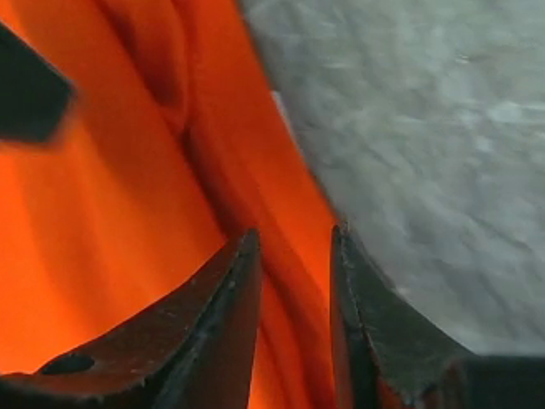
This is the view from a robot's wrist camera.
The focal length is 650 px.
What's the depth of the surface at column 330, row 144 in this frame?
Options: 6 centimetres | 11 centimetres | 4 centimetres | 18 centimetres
18 centimetres

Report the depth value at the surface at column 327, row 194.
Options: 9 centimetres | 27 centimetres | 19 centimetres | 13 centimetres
19 centimetres

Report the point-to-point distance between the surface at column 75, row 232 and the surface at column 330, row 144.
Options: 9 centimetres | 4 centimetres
9 centimetres

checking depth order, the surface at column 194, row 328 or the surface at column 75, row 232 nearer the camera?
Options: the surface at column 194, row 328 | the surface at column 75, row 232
the surface at column 194, row 328

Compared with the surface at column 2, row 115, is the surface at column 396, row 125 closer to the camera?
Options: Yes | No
No

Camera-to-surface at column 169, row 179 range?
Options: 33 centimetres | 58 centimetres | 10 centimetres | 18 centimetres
18 centimetres

